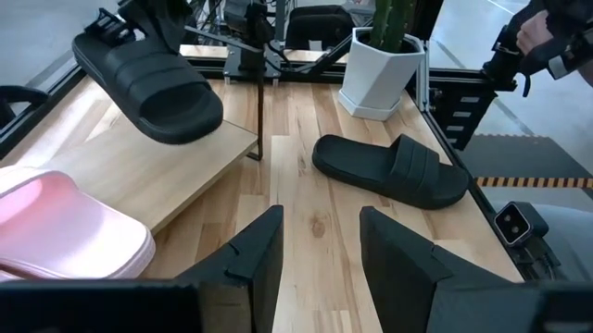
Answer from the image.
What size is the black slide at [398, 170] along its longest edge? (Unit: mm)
237 millimetres.
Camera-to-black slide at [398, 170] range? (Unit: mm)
434 millimetres.
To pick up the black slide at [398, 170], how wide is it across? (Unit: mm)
98 millimetres.
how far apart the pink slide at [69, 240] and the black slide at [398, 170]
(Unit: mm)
399 millimetres.
